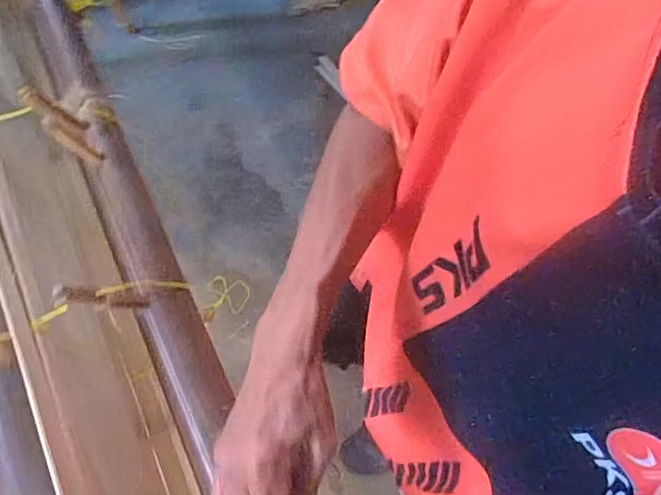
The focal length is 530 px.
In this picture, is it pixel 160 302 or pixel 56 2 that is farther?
pixel 56 2

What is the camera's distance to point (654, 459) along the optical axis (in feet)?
0.66

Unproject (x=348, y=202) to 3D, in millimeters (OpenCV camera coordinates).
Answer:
(12, -30, 357)

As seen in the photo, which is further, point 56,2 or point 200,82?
point 200,82

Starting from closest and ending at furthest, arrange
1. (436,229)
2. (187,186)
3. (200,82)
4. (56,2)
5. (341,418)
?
(436,229) → (56,2) → (341,418) → (187,186) → (200,82)

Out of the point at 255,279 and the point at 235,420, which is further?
the point at 255,279

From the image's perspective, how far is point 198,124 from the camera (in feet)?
5.14

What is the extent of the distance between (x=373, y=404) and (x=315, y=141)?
1066mm

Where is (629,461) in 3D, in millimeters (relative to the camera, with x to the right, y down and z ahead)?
(116, 84, 213)

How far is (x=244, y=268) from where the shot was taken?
135.0cm

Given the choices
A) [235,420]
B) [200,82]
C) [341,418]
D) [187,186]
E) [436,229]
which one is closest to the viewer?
[235,420]

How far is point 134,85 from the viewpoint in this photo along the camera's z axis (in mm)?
1522

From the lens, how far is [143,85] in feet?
5.07

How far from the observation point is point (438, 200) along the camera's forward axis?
1.121ft

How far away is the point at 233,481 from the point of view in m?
0.29

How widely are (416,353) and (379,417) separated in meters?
0.09

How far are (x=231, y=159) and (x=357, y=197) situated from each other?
45.91 inches

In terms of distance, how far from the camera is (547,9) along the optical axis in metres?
0.23

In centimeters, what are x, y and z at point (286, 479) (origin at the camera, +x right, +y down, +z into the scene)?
(-2.4, 12.5, 28.2)

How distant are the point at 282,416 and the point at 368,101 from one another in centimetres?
21.3

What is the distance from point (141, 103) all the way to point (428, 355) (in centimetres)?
138.8

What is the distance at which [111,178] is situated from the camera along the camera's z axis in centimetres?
47.6

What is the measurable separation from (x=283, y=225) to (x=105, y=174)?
3.077 ft
